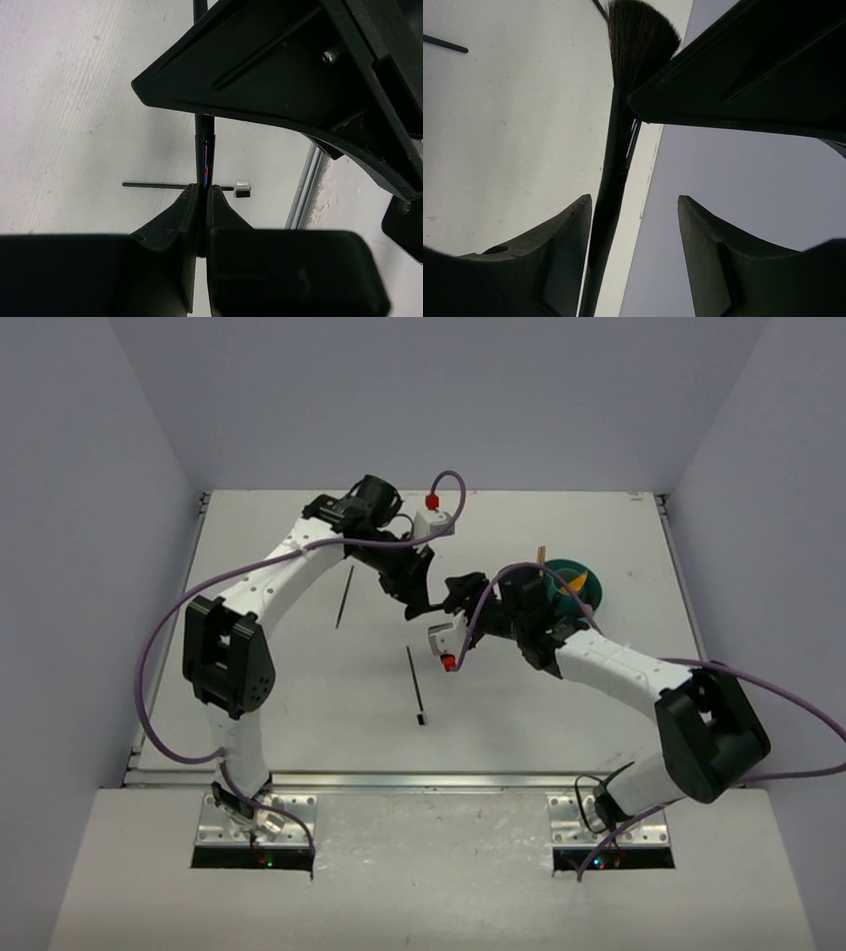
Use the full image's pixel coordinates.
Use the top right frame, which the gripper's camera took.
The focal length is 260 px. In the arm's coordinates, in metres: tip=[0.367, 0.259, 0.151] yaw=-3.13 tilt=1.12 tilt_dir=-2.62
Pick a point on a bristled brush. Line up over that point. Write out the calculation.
Bristled brush: at (615, 145)
Spot straight below the gripper: (464, 153)
Gap right in the image ≈ -0.026 m (measured in the arm's xy plane; from this camera angle, the point appears right of the landing spot)
Gap up in the image ≈ 0.042 m
Image right, in the arm's axes = (cos(yaw), sin(yaw)) = (cos(-3.13), sin(-3.13)) = (-1.000, -0.012)
Image up, in the arm's axes = (-sin(yaw), cos(yaw)) = (0.012, -1.000)
Move = gap right * image right + gap up * image up = -0.026 * (-1.000, -0.012) + 0.042 * (0.012, -1.000) = (0.027, -0.042) m
Goal = tip + move = (0.367, 0.259) + (0.027, -0.042) = (0.394, 0.217) m
Length of the move = sqrt(0.027^2 + (-0.042)^2) = 0.050 m
Lined up before moving (within 0.02 m)? 0.050 >= 0.02, so no
